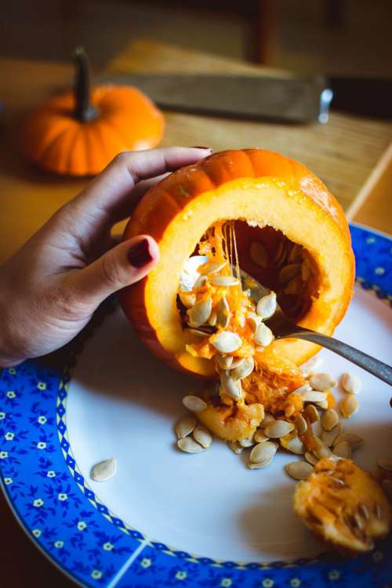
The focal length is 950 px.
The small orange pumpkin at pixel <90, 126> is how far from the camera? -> 63.9 cm
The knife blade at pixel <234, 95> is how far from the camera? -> 71.4 cm
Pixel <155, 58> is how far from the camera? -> 79.8 cm
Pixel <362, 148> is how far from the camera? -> 66.5 cm
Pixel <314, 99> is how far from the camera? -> 69.7 cm
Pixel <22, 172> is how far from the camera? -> 65.3 cm
